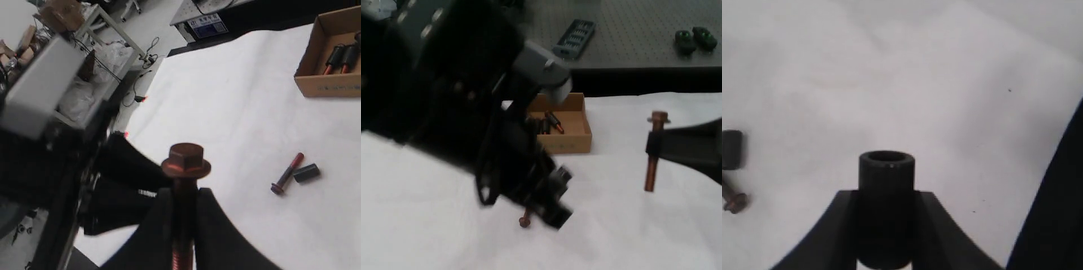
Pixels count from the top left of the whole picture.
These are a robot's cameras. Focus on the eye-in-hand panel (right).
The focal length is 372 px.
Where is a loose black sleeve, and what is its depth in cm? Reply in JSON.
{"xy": [730, 150], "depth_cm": 32.1}
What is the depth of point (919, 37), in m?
0.38
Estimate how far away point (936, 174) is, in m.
0.35
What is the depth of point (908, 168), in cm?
11.0
